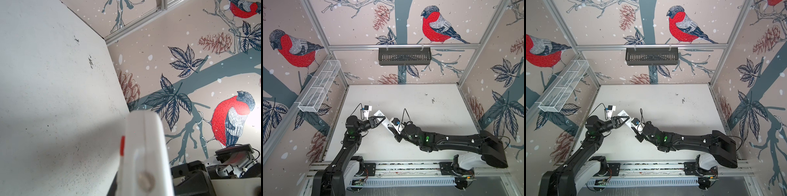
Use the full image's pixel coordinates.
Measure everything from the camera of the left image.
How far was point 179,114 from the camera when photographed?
784 mm

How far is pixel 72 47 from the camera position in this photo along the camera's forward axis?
0.481 m

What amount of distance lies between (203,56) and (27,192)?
0.865 meters

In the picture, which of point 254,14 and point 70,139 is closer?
point 70,139

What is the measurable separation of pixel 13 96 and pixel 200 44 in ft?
2.761

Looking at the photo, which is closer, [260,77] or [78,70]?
[78,70]

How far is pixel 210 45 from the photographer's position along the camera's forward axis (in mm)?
727

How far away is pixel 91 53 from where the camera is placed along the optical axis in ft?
2.017

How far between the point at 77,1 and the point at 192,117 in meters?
0.802

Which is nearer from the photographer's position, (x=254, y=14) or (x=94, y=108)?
(x=94, y=108)

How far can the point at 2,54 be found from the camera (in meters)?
0.255

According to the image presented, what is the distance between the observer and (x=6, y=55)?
10.26 inches

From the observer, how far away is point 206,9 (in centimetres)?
73.9

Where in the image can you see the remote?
(144, 148)

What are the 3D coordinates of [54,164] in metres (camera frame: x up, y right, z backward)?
(-0.124, -0.152, -0.265)

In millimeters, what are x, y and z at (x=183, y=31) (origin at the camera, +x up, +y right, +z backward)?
(369, 319, -775)

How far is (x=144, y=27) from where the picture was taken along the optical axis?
0.853 metres

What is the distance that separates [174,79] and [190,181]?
0.696 metres
